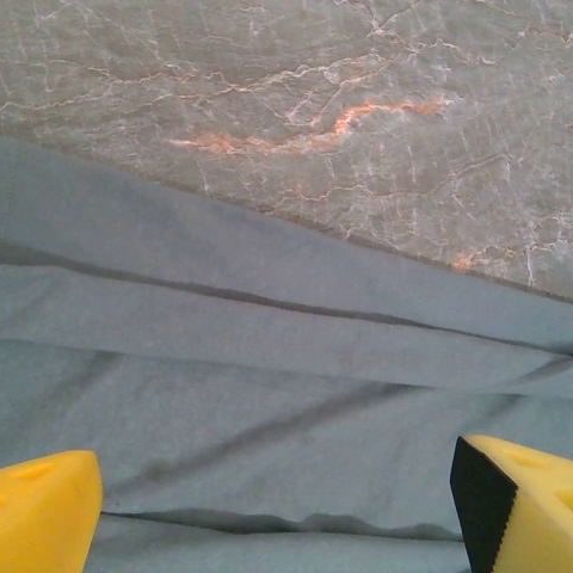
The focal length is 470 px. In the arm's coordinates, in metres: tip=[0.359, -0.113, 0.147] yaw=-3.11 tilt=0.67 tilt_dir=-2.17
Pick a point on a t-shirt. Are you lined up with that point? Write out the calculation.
T-shirt: pixel (252, 359)
Going straight down, the gripper lands at: (154, 385)
Gap right in the picture ~ 0.048 m
Gap up in the picture ~ 0.009 m
Picture right, in the arm's axes = (cos(yaw), sin(yaw)) = (cos(-3.11), sin(-3.11)) = (-1.000, -0.032)
Picture up, in the arm's axes = (-sin(yaw), cos(yaw)) = (0.032, -1.000)
Move = gap right * picture right + gap up * picture up = 0.048 * (-1.000, -0.032) + 0.009 * (0.032, -1.000) = (-0.048, -0.011) m
Target = tip + move = (0.359, -0.113) + (-0.048, -0.011) = (0.311, -0.124) m
Distance to move = sqrt((-0.048)**2 + (-0.011)**2) = 0.049 m
Lined up (within 0.02 m)? 0.049 >= 0.02, so no
